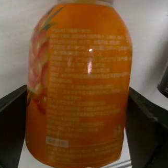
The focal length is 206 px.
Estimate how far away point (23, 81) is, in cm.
16.2
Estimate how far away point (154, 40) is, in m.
0.17
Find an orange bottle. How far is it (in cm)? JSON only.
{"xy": [79, 81], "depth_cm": 10.0}
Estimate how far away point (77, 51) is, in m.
0.10
